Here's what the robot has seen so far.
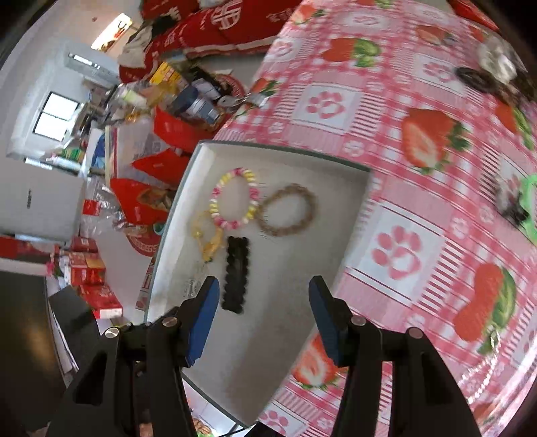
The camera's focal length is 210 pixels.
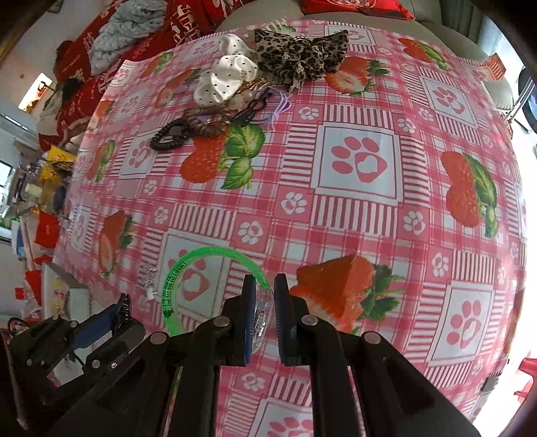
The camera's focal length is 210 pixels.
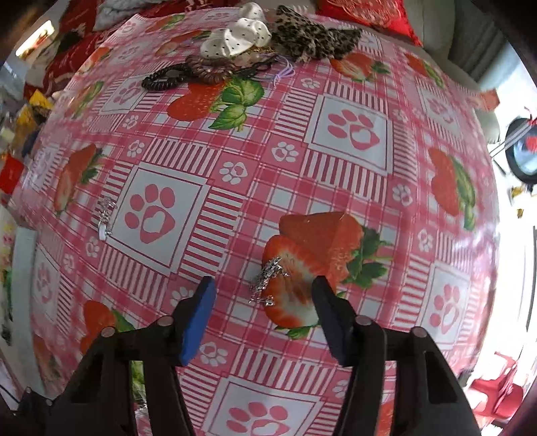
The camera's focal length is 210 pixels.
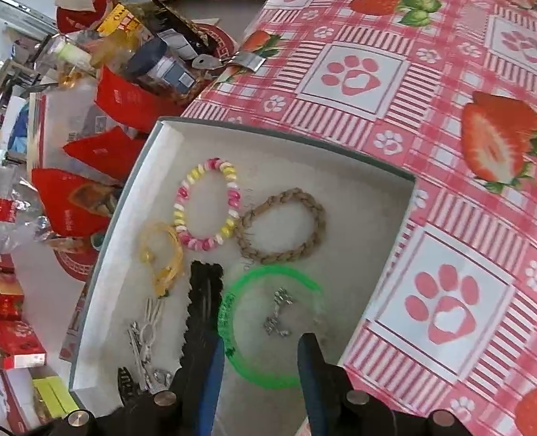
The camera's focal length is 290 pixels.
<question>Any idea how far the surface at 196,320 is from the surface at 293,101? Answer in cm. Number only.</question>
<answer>18.6</answer>
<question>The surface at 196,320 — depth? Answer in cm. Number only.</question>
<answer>19.6</answer>
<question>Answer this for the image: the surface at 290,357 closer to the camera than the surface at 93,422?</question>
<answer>no</answer>
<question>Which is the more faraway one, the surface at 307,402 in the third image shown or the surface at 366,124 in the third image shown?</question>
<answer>surface at 366,124 in the third image shown</answer>
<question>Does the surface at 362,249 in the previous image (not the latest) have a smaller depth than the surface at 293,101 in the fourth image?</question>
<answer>yes</answer>
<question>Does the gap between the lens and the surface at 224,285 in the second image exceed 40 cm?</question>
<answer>no</answer>
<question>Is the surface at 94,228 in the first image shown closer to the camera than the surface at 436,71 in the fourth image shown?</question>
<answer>no</answer>
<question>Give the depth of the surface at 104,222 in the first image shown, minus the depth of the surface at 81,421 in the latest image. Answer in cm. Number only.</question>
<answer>44.5</answer>
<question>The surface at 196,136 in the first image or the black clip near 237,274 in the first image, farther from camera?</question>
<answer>surface at 196,136 in the first image</answer>
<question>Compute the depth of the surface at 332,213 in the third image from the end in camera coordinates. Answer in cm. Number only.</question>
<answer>14.9</answer>
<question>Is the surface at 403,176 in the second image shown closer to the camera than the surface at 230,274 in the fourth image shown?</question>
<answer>yes</answer>
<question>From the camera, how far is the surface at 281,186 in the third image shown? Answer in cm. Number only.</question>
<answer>13.9</answer>
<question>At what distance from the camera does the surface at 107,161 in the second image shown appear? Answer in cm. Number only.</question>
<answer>25.4</answer>
